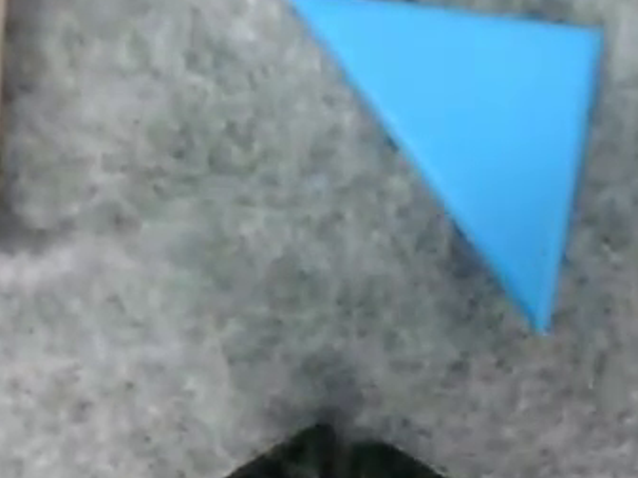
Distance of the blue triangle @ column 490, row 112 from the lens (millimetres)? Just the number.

94

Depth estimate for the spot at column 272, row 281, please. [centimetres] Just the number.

11.0

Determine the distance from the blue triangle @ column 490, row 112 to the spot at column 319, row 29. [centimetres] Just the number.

2.0

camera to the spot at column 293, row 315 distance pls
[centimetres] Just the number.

11.1

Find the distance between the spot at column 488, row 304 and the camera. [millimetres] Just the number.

109

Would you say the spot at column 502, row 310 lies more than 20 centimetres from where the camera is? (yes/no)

No

